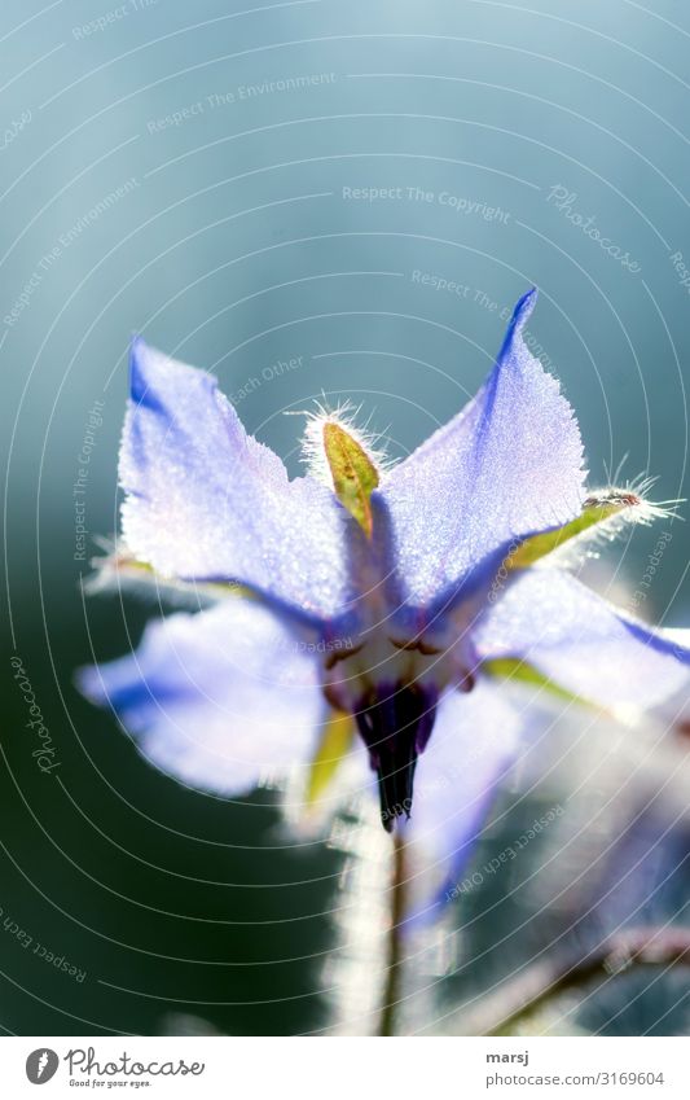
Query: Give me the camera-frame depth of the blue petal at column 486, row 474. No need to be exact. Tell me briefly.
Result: About 7cm.
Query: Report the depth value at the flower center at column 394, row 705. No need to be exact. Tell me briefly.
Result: Approximately 7cm.
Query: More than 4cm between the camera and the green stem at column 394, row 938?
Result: Yes
